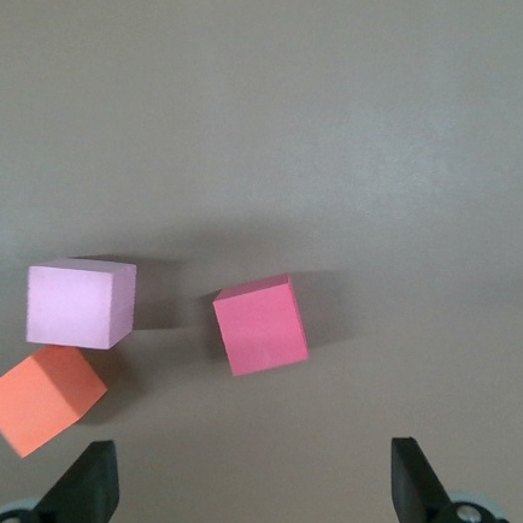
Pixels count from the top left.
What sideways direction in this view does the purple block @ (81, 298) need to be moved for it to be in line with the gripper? Right
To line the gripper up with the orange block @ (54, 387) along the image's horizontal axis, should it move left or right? Left
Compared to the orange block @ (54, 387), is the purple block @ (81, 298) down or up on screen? Up
